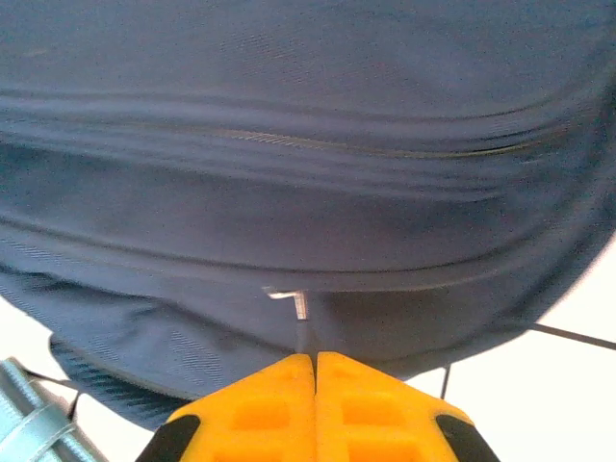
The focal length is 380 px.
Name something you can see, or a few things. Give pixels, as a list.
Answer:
- metal slider (301,305)

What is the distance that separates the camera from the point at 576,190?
6.84 inches

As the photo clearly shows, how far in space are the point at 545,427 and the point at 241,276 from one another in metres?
0.17

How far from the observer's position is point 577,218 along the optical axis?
0.576 ft

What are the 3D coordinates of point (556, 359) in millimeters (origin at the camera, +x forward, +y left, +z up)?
(194, -128, -64)

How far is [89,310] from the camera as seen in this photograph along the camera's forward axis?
0.620 ft

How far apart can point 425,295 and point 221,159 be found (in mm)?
115

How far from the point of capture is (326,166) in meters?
0.17

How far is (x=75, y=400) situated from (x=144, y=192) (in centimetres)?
13.5

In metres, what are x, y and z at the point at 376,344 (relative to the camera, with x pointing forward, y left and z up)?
(0.176, -0.032, -0.050)

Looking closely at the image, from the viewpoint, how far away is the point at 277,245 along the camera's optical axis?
0.18m

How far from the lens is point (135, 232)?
18.4 centimetres

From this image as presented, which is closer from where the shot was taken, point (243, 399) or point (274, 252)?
point (243, 399)

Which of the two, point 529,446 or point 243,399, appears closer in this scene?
point 243,399

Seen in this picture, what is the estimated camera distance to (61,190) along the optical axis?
194 mm

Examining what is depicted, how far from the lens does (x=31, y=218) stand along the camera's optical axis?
0.626 feet

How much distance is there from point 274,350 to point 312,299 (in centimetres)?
3.0
